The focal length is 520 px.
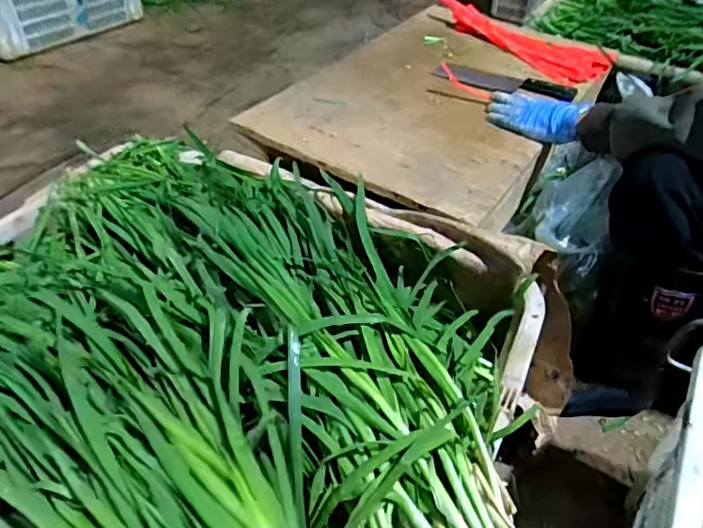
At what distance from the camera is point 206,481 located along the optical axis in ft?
1.238

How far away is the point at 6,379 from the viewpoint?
481mm

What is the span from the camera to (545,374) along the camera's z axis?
81.1 centimetres

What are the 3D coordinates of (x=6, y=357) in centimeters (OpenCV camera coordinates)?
(-32.3, 8.8, 50.1)

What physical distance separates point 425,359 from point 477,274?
0.228 metres

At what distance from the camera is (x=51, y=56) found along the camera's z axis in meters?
1.681

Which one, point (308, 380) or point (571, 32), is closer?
point (308, 380)

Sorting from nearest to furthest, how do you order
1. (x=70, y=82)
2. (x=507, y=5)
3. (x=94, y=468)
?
(x=94, y=468) → (x=70, y=82) → (x=507, y=5)

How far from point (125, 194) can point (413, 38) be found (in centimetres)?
70.0

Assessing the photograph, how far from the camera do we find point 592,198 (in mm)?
741

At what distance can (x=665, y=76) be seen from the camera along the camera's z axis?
3.420 feet

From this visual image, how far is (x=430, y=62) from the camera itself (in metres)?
1.020

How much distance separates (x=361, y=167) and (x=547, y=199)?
0.914 feet

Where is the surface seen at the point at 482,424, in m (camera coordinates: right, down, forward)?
(0.126, 0.154, 0.495)

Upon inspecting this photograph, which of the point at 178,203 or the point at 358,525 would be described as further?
the point at 178,203

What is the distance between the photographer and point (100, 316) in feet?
1.841

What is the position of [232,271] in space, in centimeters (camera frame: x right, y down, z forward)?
(-11.4, 0.8, 51.0)

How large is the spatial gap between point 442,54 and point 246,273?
74.8 cm

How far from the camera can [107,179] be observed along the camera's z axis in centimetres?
72.2

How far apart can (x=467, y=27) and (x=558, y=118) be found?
1.395 feet

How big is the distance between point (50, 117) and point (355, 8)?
1225 millimetres

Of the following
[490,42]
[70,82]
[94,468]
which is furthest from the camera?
[70,82]

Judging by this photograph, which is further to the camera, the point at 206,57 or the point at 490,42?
the point at 206,57
